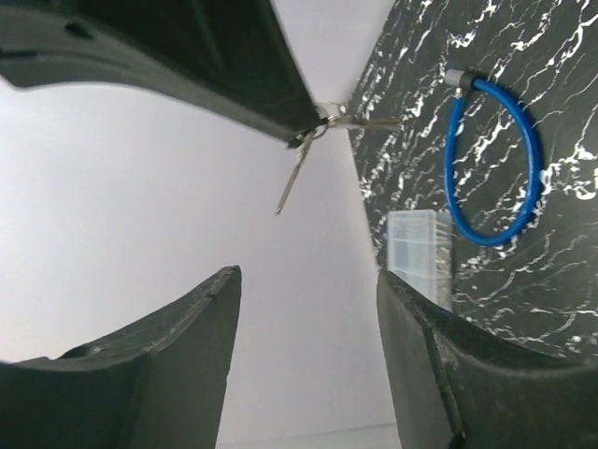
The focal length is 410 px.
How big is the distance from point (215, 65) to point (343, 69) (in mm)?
925

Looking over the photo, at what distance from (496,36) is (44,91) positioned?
2.988ft

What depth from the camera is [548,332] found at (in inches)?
16.99

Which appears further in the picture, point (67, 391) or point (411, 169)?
point (411, 169)

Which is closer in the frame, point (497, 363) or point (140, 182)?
point (497, 363)

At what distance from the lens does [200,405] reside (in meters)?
0.09

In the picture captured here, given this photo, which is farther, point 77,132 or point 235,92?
point 77,132

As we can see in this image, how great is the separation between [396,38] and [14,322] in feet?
2.79

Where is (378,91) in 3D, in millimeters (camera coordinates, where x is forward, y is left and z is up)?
(840, -167, 278)

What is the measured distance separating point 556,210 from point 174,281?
2.106 ft

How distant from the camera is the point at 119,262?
77.7 centimetres

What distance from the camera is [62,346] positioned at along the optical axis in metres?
0.70

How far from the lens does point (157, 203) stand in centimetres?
84.9

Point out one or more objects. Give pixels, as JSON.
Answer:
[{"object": "key", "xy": [297, 167]}]

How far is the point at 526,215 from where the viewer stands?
0.46 m

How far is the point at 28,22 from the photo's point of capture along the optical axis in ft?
0.42

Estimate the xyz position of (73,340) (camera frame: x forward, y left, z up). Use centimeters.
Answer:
(70.3, 38.9, -19.9)

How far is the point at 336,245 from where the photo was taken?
89.9 centimetres
